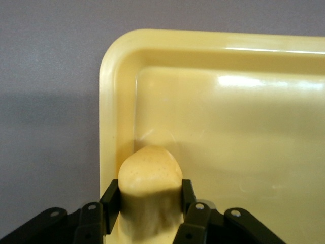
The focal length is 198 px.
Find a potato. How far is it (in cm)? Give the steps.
Location: (150, 170)
Edge pixels: (120, 193), (180, 193)
Size in the image = 180 - 120 = 60 px
Real size ≈ 4.2 cm
Depth = focal length · real size / size in the image = 198 · 4.2 / 60 = 13.9 cm
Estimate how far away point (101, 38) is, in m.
0.18
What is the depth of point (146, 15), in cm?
17.3
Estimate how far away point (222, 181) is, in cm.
19.4
